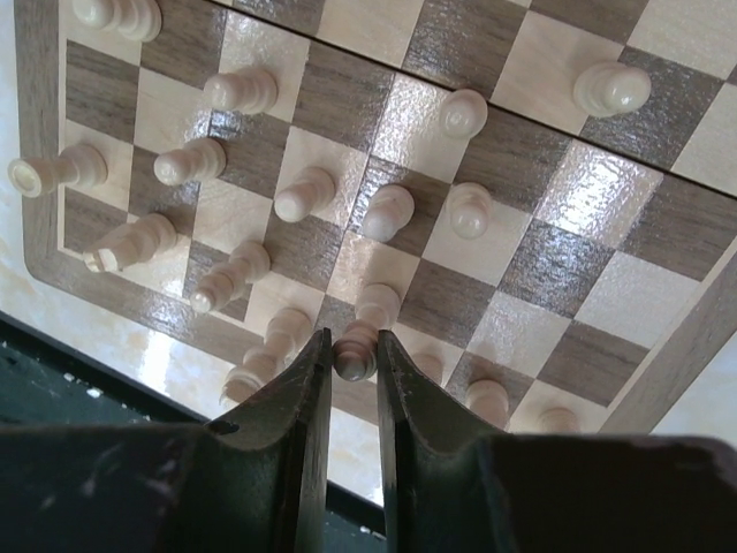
side offset from the gripper to the pale pawn @ column 81, row 166: 10.8 centimetres left
forward distance from the fingertips along the gripper's pointing direction to the pale pawn @ column 81, row 166: 6.6 centimetres
